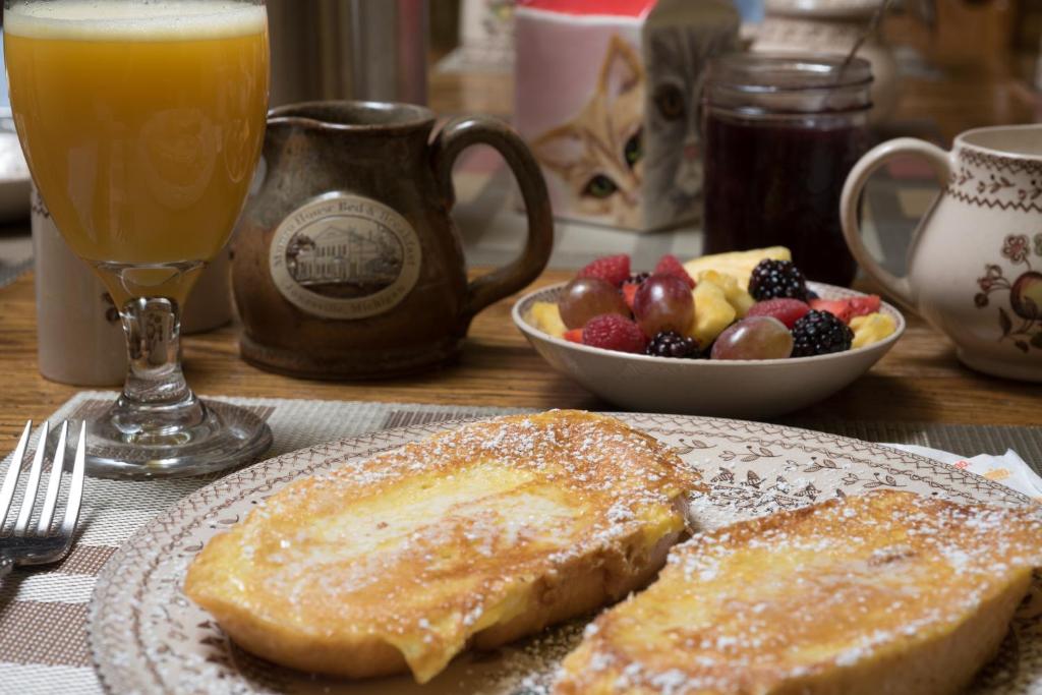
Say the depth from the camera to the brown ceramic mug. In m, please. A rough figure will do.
0.73
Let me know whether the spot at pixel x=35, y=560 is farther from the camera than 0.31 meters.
yes
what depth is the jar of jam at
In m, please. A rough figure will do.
0.84
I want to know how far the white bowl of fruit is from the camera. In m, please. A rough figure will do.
0.71
